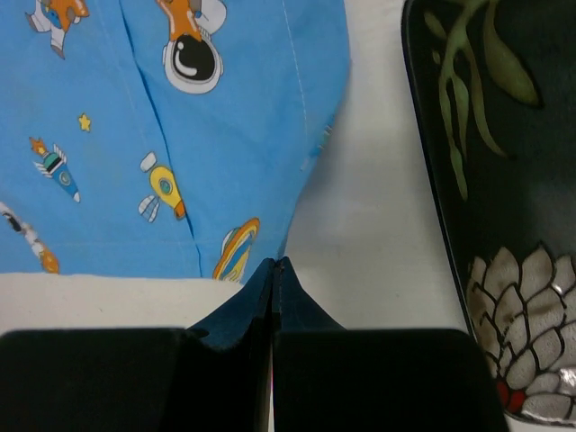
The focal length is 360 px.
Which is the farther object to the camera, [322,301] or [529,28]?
[322,301]

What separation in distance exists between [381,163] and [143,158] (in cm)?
15.0

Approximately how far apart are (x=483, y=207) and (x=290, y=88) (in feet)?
0.343

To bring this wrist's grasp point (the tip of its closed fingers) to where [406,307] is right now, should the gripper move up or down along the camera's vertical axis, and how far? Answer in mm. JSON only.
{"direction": "down", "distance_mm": 29}

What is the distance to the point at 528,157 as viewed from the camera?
0.139 m

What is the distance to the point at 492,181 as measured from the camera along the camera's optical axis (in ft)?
0.480

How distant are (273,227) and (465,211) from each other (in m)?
0.100

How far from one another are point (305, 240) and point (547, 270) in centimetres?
11.5

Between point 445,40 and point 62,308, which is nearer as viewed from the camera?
point 445,40

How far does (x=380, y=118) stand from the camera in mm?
166

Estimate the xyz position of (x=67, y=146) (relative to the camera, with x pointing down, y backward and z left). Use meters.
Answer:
(-0.053, -0.256, 0.161)

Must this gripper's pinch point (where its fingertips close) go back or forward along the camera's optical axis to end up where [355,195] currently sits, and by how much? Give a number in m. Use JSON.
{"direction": "forward", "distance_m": 0.035}

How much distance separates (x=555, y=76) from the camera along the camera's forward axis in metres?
0.127

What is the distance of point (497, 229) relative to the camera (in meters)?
0.150

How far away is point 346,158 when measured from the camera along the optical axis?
17.9 centimetres

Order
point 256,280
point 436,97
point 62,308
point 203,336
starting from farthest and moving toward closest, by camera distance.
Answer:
point 62,308
point 436,97
point 256,280
point 203,336

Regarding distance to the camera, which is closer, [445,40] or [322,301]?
[445,40]

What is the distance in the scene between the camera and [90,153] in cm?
24.9

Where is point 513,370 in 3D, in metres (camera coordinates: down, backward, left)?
(0.069, -0.159, -0.101)

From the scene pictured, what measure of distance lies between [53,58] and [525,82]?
0.876 ft

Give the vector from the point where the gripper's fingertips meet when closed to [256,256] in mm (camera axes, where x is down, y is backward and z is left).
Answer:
(4, -68, 15)

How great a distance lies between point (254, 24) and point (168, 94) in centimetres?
6.5

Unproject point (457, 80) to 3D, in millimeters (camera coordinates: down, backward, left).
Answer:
(-54, -138, -66)

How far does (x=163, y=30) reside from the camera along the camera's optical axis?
0.188 meters

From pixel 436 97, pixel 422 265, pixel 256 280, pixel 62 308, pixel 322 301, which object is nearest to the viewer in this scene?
pixel 256 280

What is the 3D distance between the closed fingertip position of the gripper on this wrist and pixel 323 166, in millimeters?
63

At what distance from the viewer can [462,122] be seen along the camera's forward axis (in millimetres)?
142
